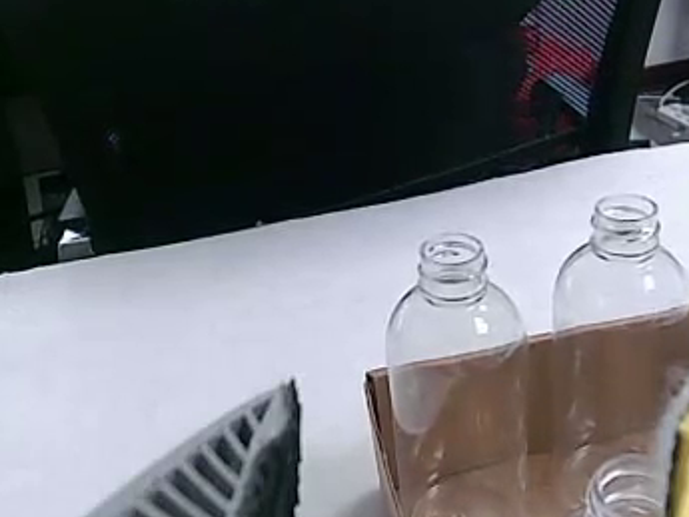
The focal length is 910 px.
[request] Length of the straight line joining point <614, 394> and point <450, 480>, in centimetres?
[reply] 7.8 centimeters
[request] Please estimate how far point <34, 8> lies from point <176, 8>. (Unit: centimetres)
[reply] 9.7 centimeters
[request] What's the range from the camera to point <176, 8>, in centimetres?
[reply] 63.6 centimeters
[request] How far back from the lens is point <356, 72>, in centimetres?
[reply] 69.1 centimeters
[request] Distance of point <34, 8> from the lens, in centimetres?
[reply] 62.5 centimeters
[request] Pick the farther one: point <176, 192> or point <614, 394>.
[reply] Point <176, 192>
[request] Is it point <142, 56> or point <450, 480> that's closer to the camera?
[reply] Point <450, 480>
